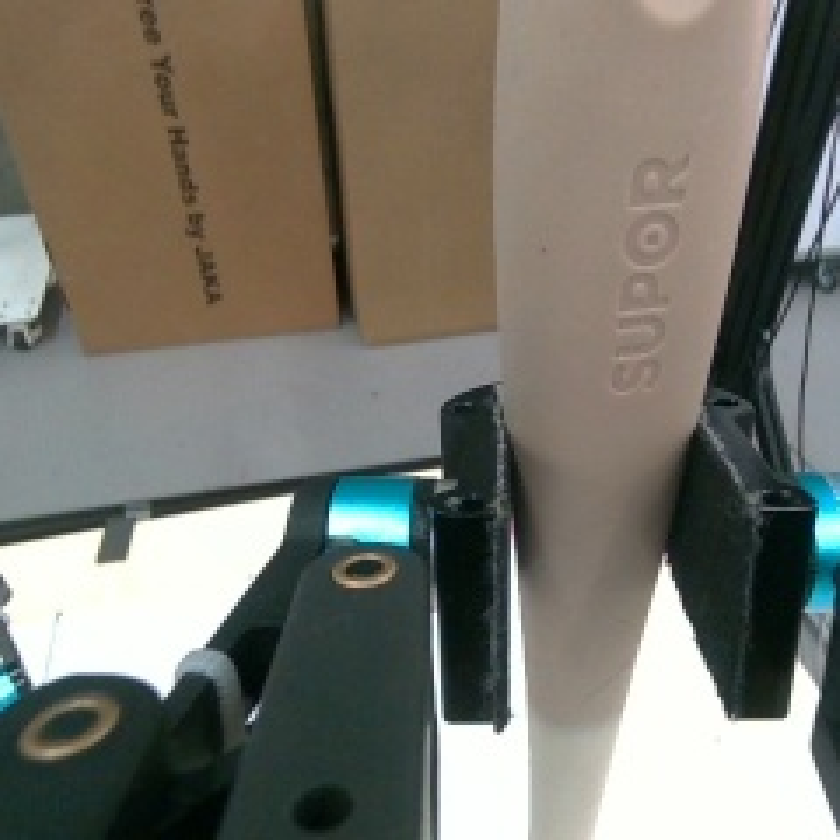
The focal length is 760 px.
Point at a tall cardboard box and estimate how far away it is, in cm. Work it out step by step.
Pixel: (152, 92)
Endpoints: (24, 178), (316, 146)
Size in the image = √((316 - 24)² + (178 - 146)²) = 294 px
Actual size ≈ 60.5 cm
Depth = focal length · actual size / size in the image = 760 · 60.5 / 294 = 156.4 cm
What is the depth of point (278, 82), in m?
1.601
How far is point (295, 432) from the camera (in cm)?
171.1
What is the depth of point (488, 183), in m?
1.790
